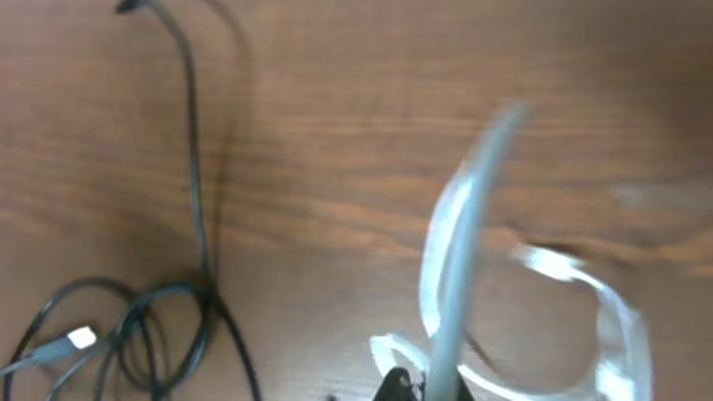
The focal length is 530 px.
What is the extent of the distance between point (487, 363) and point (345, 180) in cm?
14.7

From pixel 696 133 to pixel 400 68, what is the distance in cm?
18.4

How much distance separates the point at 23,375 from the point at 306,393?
0.23 meters

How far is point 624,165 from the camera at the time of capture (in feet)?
0.97

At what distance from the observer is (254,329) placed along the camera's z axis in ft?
1.16

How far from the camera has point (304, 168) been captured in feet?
1.18

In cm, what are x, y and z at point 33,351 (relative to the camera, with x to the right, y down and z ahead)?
(-23.8, 11.2, 40.6)

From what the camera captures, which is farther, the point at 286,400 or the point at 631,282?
the point at 286,400

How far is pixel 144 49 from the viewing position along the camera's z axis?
0.42 meters

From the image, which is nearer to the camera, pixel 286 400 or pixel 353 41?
pixel 286 400

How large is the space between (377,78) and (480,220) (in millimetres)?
118

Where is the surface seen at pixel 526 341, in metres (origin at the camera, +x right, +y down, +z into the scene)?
(0.101, 0.084, 0.299)

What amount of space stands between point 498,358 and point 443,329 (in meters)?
0.04

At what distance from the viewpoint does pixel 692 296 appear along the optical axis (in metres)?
0.27

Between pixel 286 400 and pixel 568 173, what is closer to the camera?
pixel 568 173

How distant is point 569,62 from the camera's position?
0.32 m

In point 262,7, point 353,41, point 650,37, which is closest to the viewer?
point 650,37

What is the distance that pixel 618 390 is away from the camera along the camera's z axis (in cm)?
27.8

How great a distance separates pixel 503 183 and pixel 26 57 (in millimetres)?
391

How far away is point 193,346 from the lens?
0.36 m

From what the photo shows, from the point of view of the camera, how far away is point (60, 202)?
1.375ft

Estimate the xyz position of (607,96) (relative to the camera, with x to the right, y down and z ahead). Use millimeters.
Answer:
(151, -63, 305)

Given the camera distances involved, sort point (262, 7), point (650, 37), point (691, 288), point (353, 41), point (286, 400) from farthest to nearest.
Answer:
1. point (262, 7)
2. point (353, 41)
3. point (286, 400)
4. point (650, 37)
5. point (691, 288)
